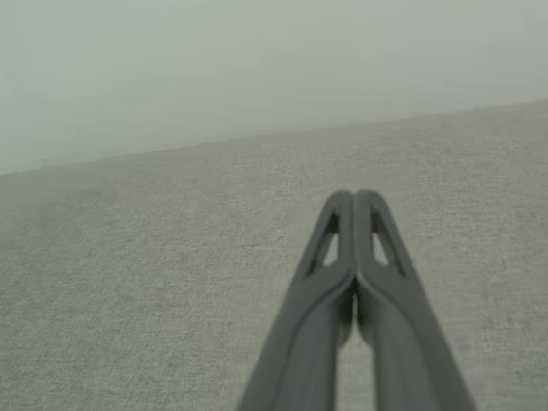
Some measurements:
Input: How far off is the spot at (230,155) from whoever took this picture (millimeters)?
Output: 509 mm
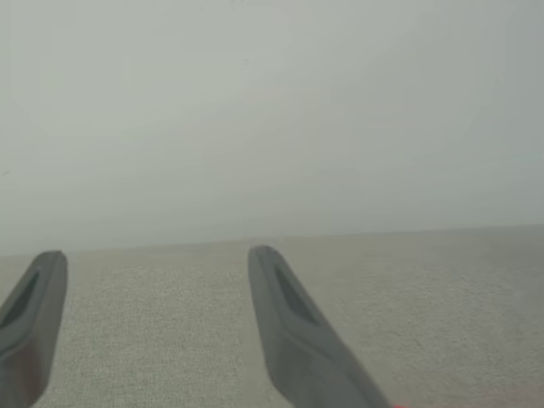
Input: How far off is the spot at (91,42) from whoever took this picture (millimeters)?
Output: 543 mm
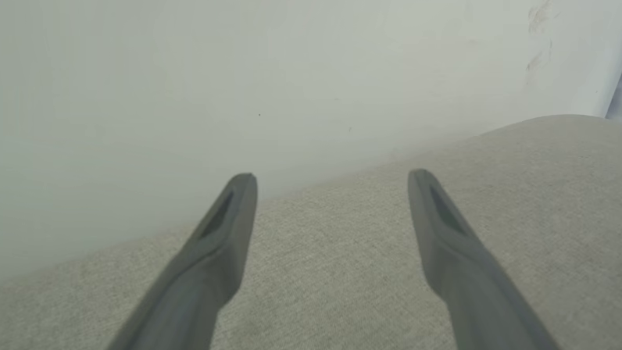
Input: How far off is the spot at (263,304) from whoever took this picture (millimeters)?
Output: 199 mm
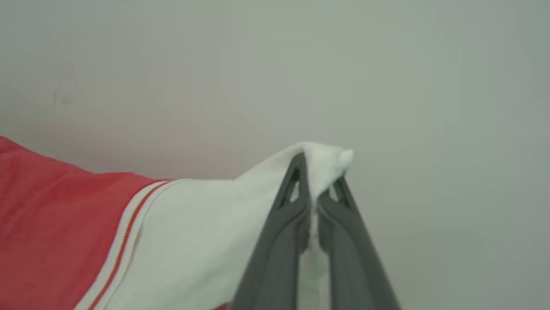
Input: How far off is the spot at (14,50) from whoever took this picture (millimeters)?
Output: 318 mm
